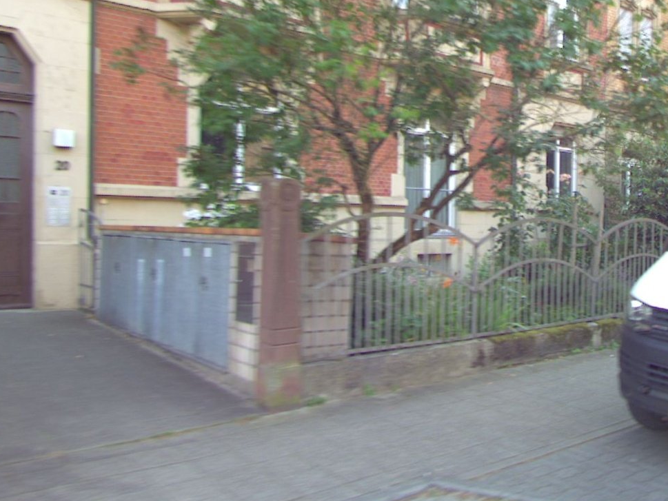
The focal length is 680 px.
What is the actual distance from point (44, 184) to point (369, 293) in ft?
18.6

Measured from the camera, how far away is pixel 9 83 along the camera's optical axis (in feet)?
33.3

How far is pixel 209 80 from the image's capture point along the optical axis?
20.0ft

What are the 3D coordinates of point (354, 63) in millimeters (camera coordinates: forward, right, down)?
(5037, 167, -1331)

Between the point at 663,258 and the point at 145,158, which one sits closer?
the point at 663,258

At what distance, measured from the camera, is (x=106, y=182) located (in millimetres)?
10740

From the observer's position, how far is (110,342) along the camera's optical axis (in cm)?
790

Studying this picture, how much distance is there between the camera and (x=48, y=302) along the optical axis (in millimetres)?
10259

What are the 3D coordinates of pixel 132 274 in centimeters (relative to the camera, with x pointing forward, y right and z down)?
(838, -229, 26)

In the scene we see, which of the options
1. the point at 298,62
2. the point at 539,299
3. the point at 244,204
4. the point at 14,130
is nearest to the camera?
the point at 298,62

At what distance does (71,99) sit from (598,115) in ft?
24.5

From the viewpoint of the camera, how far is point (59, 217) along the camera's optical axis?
10.3 m

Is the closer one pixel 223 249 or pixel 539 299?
pixel 223 249

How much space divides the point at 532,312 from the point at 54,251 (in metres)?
6.68

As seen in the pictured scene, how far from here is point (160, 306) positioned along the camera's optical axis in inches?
301

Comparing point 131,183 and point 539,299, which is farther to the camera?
point 131,183

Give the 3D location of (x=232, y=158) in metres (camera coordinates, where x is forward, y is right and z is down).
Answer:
(6.93, -0.96, -0.87)

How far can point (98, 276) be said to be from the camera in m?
9.57

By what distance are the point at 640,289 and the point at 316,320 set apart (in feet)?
8.89

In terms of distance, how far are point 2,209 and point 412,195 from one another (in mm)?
7646

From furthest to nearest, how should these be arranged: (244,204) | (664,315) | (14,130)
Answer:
(244,204), (14,130), (664,315)

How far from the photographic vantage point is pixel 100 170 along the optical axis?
10746mm

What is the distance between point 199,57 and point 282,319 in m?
2.06
